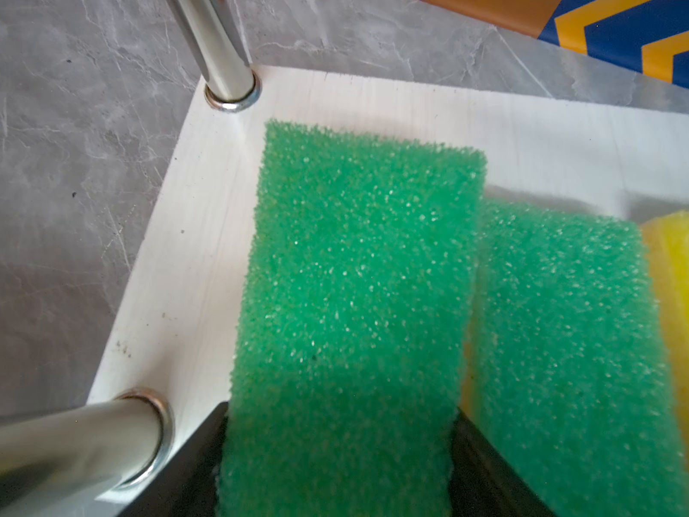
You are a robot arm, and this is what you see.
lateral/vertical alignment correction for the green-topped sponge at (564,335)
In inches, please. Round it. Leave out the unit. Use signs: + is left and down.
[-3, -1]
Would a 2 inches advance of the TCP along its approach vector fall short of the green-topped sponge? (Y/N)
N
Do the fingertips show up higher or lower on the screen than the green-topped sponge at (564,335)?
lower
